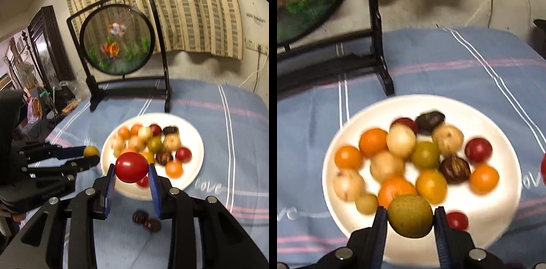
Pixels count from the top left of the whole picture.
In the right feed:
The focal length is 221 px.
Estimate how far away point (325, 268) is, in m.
0.07
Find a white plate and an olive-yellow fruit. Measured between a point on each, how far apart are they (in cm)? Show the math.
White plate: at (503, 194), depth ≈ 26.1 cm
Olive-yellow fruit: at (410, 221), depth ≈ 11.3 cm
Gap in the image plane ≈ 12.1 cm
Depth gap = 26.1 − 11.3 = 14.8 cm
Distance = √(gap in the image plane² + depth gap²) = √(12.1² + 14.8²) = 19.1 cm
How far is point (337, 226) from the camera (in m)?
0.26
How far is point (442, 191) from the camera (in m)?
0.25
